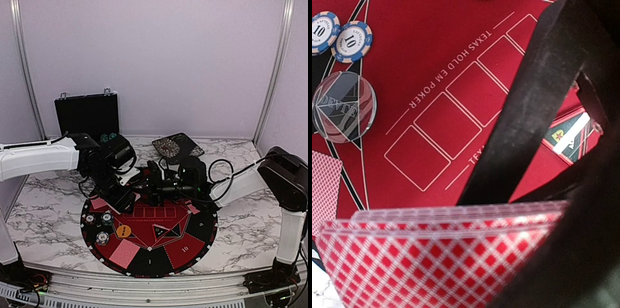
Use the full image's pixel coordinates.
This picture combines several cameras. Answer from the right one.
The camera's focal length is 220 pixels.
How far does pixel column 459, row 74 lie from the point of view of this shot (centimetres)? Reply in plain English.
=> Along the camera's viewing axis, pixel column 459, row 74 is 17 centimeters out.
How far away from the viewer does pixel column 478, row 96 sit (centimetres)? Reply in plain English.
=> Looking through the camera, pixel column 478, row 96 is about 17 centimeters away.
How far off is pixel column 457, row 15 from whoever took this picture (centimetres)? Reply in plain English.
=> The estimated depth of pixel column 457, row 15 from the camera is 16 centimeters.
Range to pixel column 405, row 120 (centimetres)? Reply in plain English.
=> The range from the camera to pixel column 405, row 120 is 17 centimeters.
Give the depth of pixel column 416, row 171 relative to the camera. Measure in centimetres. Reply in plain English.
=> Measured from the camera, pixel column 416, row 171 is 18 centimeters away.
the depth at pixel column 481, row 53 (centimetres)? Reply in plain English.
=> In this image, the depth of pixel column 481, row 53 is roughly 17 centimeters.
distance camera pixel column 384, row 60
Measure in centimetres. Reply in plain English.
=> Pixel column 384, row 60 lies at roughly 16 centimeters from the camera.
Kindly provide the distance between pixel column 459, row 74 and pixel column 481, row 53. Measure in centimetres. Reply in plain English.
=> distance from pixel column 459, row 74 to pixel column 481, row 53 is roughly 3 centimeters
